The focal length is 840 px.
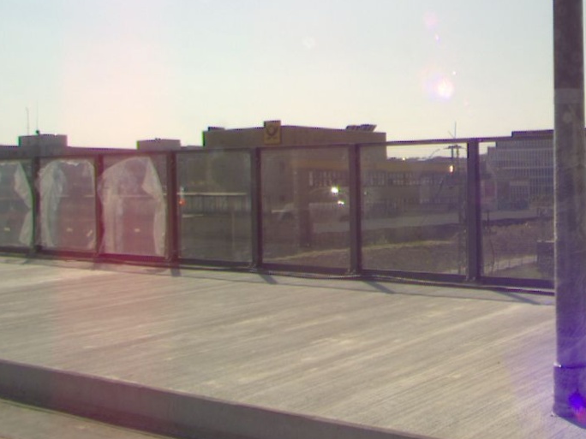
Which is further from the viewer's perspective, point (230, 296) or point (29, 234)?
point (29, 234)

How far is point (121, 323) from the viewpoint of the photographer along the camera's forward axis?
9049 mm

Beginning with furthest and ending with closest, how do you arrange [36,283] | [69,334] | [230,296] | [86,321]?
[36,283] → [230,296] → [86,321] → [69,334]

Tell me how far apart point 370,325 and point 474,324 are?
100 cm

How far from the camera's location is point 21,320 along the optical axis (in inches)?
383

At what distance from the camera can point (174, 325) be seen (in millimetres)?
8770

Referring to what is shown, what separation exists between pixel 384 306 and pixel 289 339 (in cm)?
176

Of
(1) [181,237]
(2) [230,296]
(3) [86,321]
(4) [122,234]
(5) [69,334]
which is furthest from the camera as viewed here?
(4) [122,234]

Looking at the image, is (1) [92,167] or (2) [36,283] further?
(1) [92,167]

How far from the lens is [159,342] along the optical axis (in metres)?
7.96

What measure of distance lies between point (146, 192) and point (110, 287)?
365cm

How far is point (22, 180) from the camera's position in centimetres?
1819

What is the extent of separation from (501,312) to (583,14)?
14.0ft

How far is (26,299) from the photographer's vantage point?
36.9 feet

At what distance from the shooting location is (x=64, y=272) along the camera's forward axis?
1411 centimetres

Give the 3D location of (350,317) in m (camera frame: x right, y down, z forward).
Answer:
(0.61, 0.96, 8.73)

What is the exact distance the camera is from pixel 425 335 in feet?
24.7

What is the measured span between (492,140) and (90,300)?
517cm

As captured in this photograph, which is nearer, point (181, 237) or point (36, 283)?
point (36, 283)

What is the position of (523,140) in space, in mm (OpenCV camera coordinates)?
(2815, -935, 10081)

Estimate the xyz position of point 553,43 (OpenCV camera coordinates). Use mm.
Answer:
(1519, -1007, 4764)

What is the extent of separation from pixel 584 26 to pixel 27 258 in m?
13.7

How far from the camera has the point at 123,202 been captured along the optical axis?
1601cm
